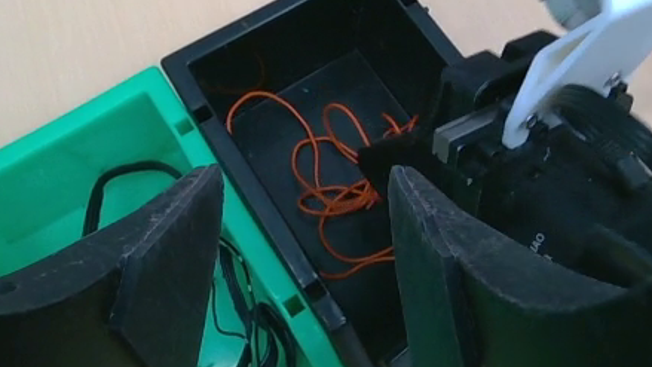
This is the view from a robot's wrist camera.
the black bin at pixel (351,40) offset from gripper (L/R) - Right: 20 millimeters.
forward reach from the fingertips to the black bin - 165 millimeters.
